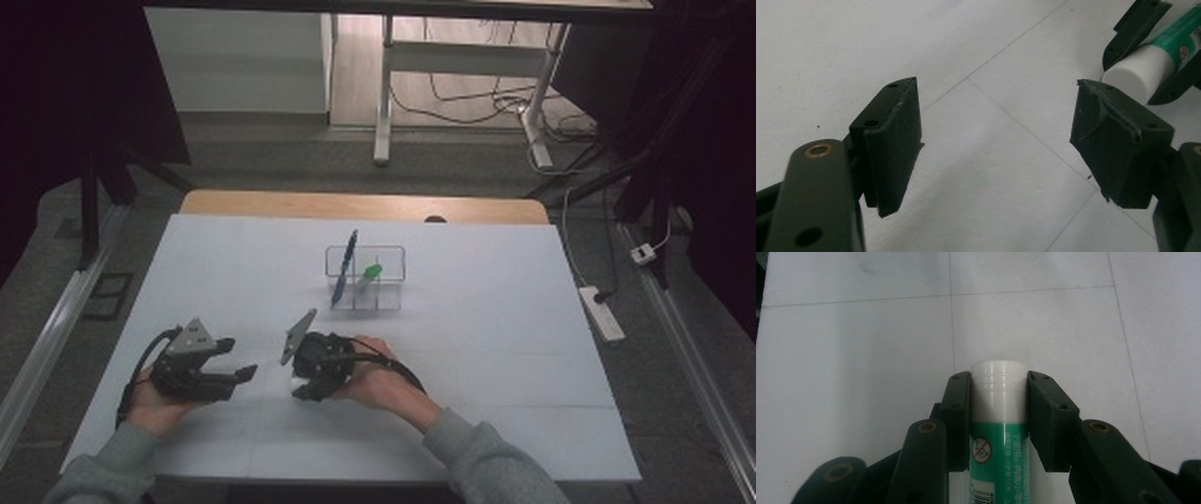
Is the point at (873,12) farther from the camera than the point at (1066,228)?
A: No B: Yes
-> B
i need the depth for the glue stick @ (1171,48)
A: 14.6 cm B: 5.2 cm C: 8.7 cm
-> A
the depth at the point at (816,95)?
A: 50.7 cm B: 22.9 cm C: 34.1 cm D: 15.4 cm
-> D
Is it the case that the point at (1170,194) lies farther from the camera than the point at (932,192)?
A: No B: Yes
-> A
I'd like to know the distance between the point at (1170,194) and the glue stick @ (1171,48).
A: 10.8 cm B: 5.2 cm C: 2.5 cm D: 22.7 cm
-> A
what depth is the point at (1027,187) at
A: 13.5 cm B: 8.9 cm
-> A
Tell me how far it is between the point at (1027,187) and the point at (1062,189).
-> 1.7 cm
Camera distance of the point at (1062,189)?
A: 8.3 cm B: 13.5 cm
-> B
